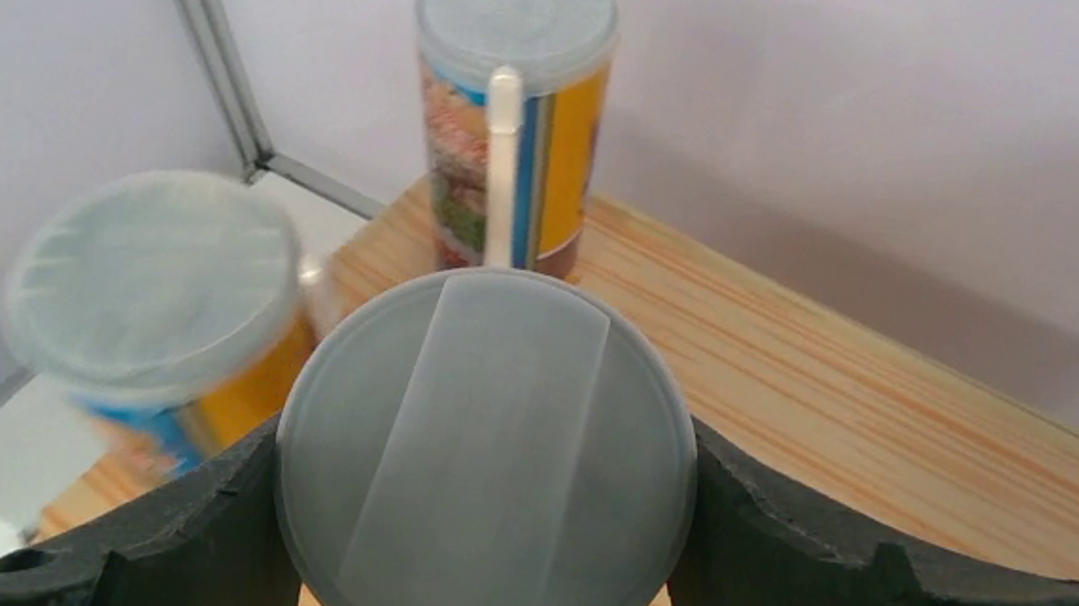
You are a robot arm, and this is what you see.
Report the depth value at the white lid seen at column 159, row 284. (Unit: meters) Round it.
0.17 meters
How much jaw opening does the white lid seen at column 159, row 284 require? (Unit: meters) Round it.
0.06 meters
